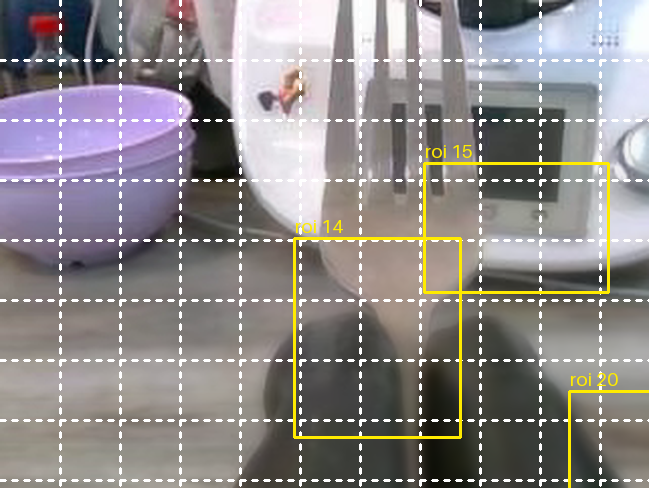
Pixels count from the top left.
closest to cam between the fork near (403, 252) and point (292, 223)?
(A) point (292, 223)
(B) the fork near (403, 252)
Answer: B
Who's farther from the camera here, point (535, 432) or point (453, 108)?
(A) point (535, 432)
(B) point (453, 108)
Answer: B
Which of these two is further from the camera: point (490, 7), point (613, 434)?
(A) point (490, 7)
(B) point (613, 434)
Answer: A
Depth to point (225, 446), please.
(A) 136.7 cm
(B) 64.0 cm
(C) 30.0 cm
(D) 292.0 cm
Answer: C
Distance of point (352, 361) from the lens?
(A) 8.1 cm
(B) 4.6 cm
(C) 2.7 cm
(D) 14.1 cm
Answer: A
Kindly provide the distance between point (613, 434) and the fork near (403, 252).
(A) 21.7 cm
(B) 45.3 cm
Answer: A
